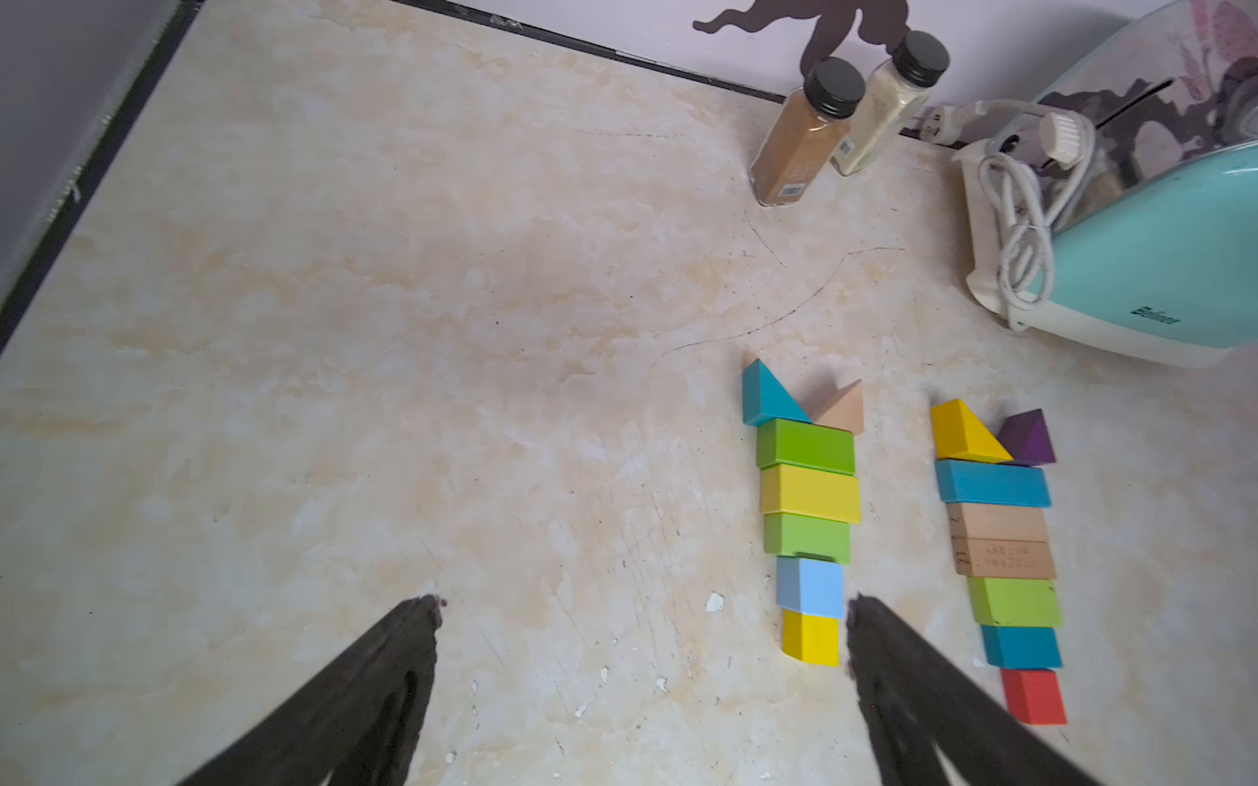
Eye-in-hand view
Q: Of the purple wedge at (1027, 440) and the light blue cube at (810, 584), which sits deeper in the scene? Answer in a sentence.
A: Of the purple wedge at (1027, 440) and the light blue cube at (810, 584), the one farther from the camera is the purple wedge.
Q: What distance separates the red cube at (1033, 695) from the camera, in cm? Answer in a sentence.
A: The red cube at (1033, 695) has a depth from the camera of 29.6 cm.
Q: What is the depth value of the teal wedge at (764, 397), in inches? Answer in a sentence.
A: The estimated depth of the teal wedge at (764, 397) from the camera is 12.2 in.
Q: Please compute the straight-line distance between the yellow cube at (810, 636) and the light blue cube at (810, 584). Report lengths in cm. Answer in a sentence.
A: The estimated distance from the light blue cube at (810, 584) to the yellow cube at (810, 636) is 2.8 cm.
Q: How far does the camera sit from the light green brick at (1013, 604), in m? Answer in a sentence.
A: The depth of the light green brick at (1013, 604) is 0.314 m.
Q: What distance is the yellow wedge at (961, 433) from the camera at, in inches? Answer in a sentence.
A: The camera is separated from the yellow wedge at (961, 433) by 13.4 in.
